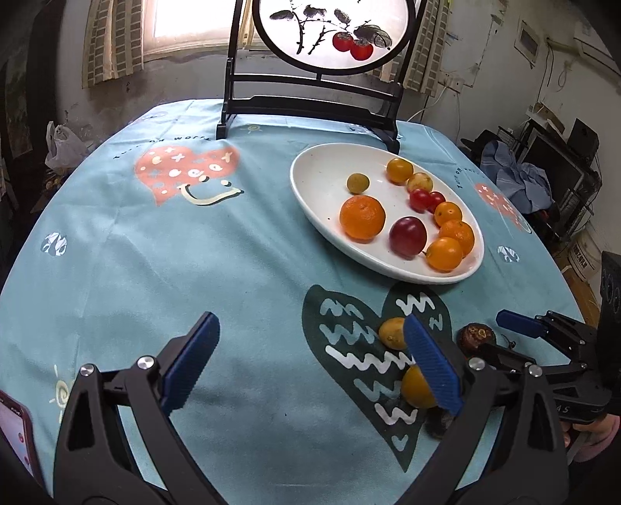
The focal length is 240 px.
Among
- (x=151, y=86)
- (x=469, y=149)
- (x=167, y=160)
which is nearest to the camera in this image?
(x=167, y=160)

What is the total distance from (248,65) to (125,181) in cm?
88.7

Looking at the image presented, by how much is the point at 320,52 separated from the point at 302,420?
0.528 meters

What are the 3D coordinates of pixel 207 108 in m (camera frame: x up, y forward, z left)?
(0.339, 0.476, 0.254)

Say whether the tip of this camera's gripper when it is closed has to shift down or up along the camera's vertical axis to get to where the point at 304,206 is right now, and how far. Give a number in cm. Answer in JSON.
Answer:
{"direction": "up", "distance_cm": 7.0}

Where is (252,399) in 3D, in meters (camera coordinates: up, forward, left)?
(-0.101, 0.130, 0.038)

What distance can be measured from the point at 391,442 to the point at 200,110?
664 millimetres

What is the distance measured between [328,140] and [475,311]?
36.3cm

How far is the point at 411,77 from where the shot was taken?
2.450 ft

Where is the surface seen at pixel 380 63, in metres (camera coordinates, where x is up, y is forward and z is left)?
(0.350, 0.344, -0.135)

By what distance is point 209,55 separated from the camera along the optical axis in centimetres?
70.8

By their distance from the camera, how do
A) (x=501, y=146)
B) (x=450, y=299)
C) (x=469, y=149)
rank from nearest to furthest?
(x=450, y=299)
(x=501, y=146)
(x=469, y=149)

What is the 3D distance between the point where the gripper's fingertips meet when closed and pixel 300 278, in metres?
0.069

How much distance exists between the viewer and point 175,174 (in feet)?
0.873

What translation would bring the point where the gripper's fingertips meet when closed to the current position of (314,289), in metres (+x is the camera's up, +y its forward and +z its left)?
(0.001, 0.057, -0.004)

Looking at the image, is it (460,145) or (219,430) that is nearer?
(219,430)

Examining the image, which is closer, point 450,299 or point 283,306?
point 283,306

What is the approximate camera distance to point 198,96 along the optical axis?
83.2 cm

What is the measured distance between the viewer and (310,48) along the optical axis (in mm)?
337

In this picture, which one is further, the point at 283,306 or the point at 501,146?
the point at 501,146

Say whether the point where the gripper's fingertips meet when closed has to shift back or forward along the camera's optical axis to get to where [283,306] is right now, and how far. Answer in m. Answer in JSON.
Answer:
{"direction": "forward", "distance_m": 0.052}

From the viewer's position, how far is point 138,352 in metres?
0.129

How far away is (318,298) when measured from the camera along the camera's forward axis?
18.3cm

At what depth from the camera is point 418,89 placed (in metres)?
0.799

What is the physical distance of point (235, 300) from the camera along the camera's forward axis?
0.177 metres

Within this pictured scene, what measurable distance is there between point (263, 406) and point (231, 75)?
0.484 meters

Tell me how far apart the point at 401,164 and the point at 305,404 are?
32.7 centimetres
